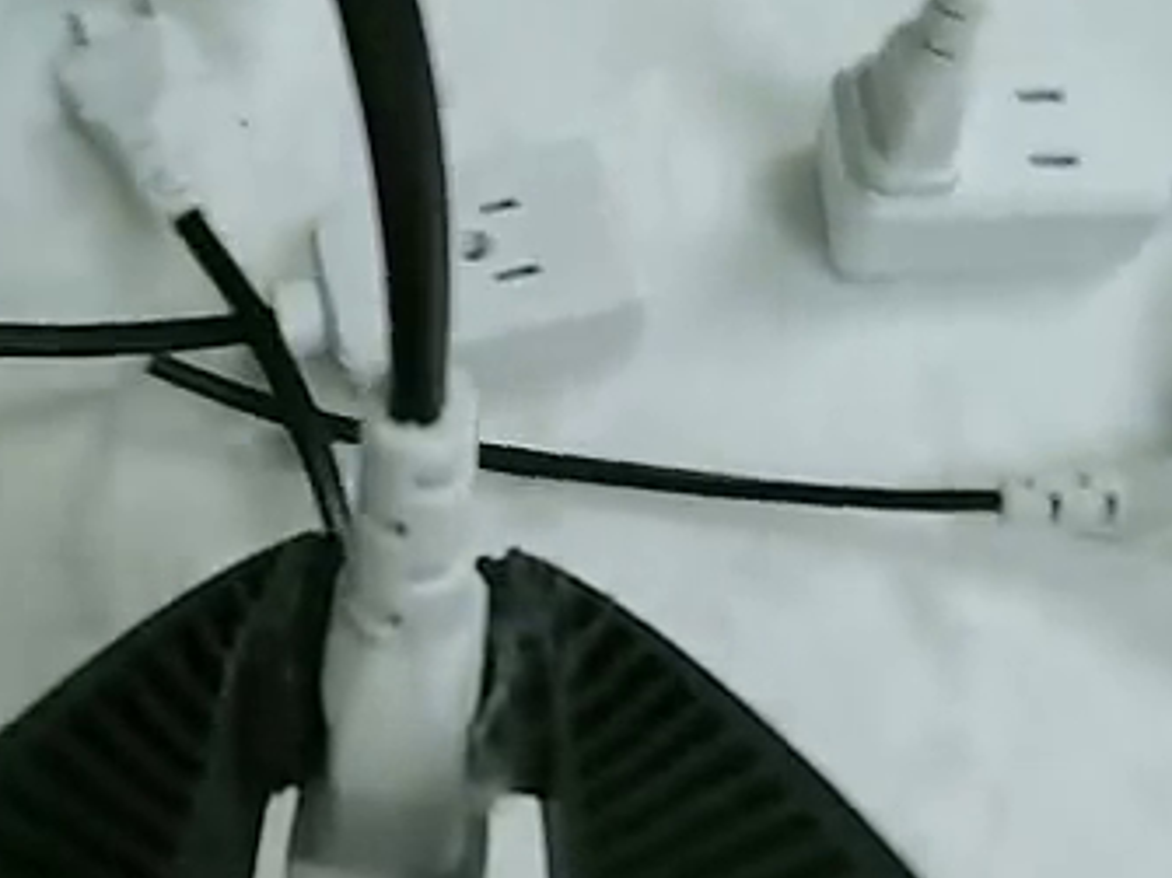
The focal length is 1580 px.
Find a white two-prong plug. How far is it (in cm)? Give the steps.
Location: (953, 169)
Edges: (852, 71), (1088, 274)
Span in pixels = sqrt((1088 - 852)**2 + (274 - 71)**2) = 311 px
Actual span ~ 4.9 cm
Distance = focal length * actual span / span in pixels = 1580 * 4.9 / 311 = 24.9 cm
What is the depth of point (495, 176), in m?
0.239
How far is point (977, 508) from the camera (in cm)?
22.4
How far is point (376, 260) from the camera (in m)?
0.237
